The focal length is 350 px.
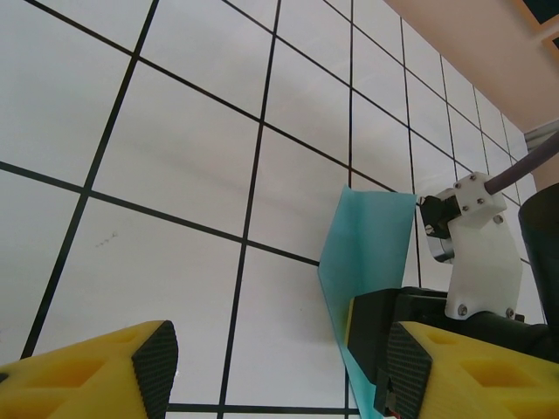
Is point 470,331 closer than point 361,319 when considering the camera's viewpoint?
Yes

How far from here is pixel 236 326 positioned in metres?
0.21

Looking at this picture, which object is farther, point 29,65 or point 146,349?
point 29,65

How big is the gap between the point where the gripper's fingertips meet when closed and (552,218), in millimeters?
94

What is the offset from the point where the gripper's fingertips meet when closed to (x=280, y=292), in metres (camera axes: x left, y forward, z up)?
(-0.001, 0.145, -0.022)

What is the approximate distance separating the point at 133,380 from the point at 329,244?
0.724 ft

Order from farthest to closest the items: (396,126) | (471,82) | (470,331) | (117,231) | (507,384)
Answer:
(471,82) > (396,126) > (117,231) > (470,331) > (507,384)

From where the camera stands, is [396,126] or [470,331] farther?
[396,126]

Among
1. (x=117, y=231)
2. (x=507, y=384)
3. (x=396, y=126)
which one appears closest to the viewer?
(x=507, y=384)

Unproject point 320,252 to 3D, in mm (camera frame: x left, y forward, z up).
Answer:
(-33, 272, -32)

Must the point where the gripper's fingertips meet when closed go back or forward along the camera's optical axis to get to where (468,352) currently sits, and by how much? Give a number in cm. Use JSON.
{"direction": "back", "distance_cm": 2.2}

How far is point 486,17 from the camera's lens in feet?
1.66

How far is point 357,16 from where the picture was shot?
0.42m

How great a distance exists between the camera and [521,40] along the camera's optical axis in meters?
0.54

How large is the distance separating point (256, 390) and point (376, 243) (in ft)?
0.49

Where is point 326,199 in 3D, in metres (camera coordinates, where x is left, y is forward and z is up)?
(-0.041, 0.293, 0.010)

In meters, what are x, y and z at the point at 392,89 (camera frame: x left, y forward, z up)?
(-0.139, 0.417, 0.148)

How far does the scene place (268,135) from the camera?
27.4 cm

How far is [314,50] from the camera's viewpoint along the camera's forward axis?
1.126 ft

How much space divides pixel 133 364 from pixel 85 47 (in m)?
0.21

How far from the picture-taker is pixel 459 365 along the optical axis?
0.07 m

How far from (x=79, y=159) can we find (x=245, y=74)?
14.8cm

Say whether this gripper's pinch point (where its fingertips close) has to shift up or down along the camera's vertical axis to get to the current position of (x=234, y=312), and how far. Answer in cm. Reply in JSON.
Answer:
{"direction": "down", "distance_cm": 2.8}

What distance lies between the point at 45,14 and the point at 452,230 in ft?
0.86

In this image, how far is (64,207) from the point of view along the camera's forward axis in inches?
6.92

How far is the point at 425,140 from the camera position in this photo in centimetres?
43.4
